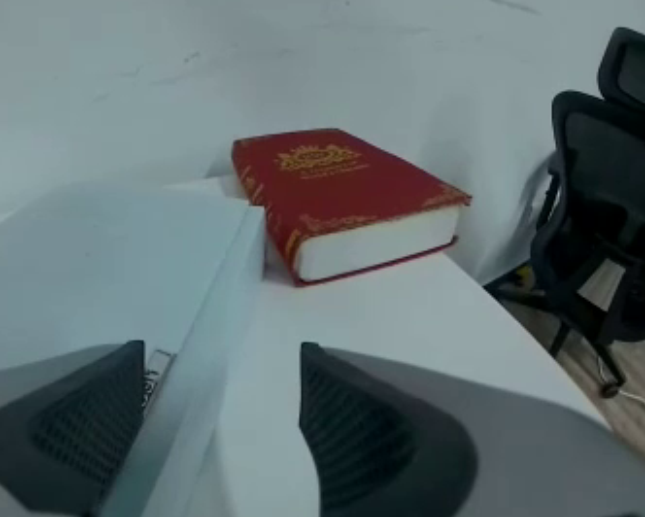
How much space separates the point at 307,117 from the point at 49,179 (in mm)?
446

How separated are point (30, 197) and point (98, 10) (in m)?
0.316

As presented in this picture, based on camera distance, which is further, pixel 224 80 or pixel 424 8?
pixel 424 8

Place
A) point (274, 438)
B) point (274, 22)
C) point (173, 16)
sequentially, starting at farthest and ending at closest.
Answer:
point (274, 22) → point (173, 16) → point (274, 438)

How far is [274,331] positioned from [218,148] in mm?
341

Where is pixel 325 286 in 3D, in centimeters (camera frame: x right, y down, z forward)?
(0.3, 2.2, 23.6)

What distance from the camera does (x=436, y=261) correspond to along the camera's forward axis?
26.9cm

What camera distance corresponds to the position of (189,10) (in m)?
0.283

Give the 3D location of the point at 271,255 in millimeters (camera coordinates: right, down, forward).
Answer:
(-44, -2, 255)

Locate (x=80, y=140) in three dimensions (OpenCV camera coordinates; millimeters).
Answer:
(-347, -165, 305)

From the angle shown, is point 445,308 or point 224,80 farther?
point 224,80

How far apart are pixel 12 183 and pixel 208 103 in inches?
13.86

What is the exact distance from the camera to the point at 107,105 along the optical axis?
300 mm

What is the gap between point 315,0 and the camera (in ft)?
1.176

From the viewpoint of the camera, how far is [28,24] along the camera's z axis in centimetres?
17.5

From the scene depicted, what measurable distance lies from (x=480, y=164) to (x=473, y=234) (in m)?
0.243

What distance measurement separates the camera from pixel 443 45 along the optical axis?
51.7 cm

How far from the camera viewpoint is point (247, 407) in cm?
15.6

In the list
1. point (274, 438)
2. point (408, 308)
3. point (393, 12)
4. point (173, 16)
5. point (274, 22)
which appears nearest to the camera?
point (274, 438)

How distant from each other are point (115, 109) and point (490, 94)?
2.701ft

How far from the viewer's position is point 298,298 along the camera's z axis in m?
0.225

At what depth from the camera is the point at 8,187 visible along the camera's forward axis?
27.6cm

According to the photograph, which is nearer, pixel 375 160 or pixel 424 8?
pixel 375 160
